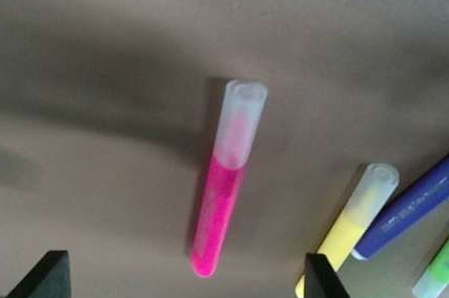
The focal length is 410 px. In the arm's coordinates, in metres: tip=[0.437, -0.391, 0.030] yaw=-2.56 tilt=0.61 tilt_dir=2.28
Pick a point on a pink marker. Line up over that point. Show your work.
Pink marker: at (222, 187)
Going straight down, the gripper lands at: (182, 201)
Offset right in the picture ≈ 0.018 m
Offset up in the picture ≈ 0.020 m
Picture right, in the arm's axes = (cos(yaw), sin(yaw)) = (cos(-2.56), sin(-2.56)) = (-0.836, -0.549)
Picture up, in the arm's axes = (-sin(yaw), cos(yaw)) = (0.549, -0.836)
Move = offset right · picture right + offset up · picture up = 0.018 · (-0.836, -0.549) + 0.020 · (0.549, -0.836) = (-0.004, -0.027) m
Goal = tip + move = (0.437, -0.391) + (-0.004, -0.027) = (0.433, -0.418) m
Length of the move = √((-0.004)² + (-0.027)²) = 0.027 m
Lined up to begin with (within 0.02 m)? 0.027 ≥ 0.02, so no
